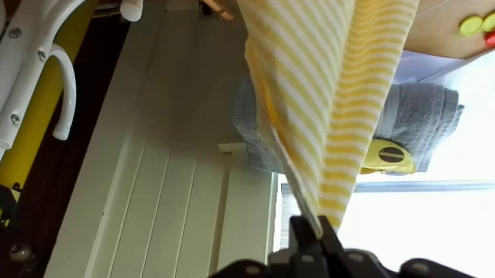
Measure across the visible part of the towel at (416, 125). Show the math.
Actual span: about 13.0 cm
Edges: (407, 151), (432, 84)
Span in pixels = sqrt((432 - 407)^2 + (151 - 84)^2) = 72 px
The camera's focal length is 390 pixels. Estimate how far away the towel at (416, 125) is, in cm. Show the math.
Distance = focal length * actual span / span in pixels = 390 * 13.0 / 72 = 70.4 cm
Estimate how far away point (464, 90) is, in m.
0.77
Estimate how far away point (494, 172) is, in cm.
101.1
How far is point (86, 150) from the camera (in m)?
1.30
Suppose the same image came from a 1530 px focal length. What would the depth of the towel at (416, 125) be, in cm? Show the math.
Distance = focal length * actual span / span in pixels = 1530 * 13.0 / 72 = 276.2 cm
